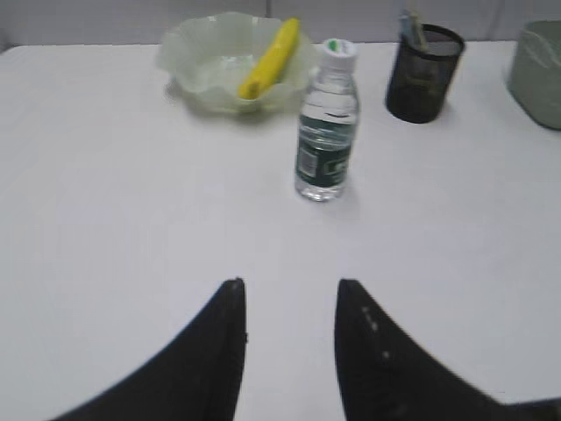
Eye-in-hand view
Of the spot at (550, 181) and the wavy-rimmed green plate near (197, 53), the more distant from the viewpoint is the wavy-rimmed green plate near (197, 53).
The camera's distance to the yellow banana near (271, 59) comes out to 58 centimeters.
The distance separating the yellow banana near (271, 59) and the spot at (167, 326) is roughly 37 centimeters.
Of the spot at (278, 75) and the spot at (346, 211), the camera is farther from the spot at (278, 75).
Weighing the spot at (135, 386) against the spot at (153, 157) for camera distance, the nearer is the spot at (135, 386).
